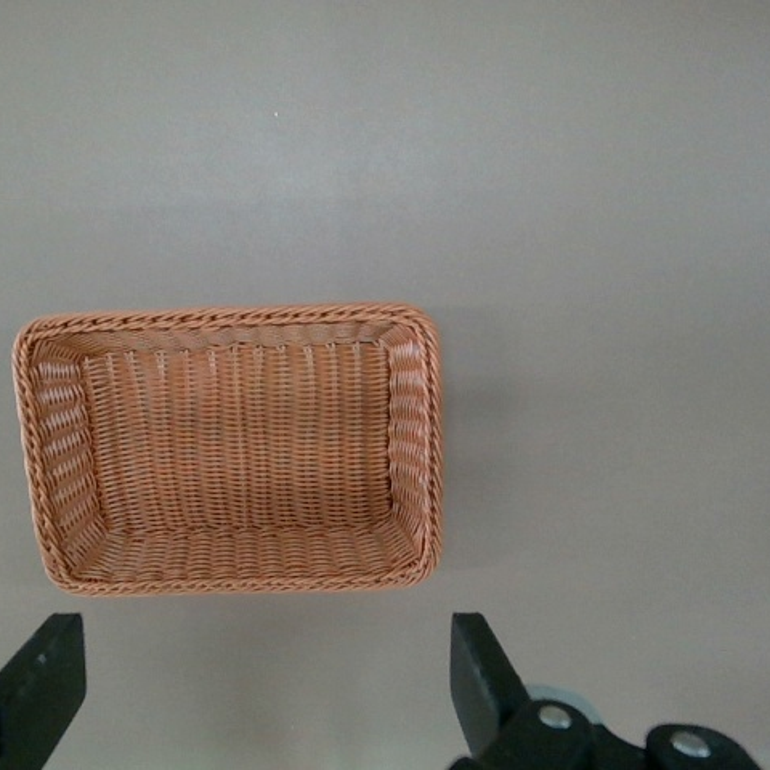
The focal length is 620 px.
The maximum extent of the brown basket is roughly 33.8 centimeters.
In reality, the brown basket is 23.3 centimeters wide.
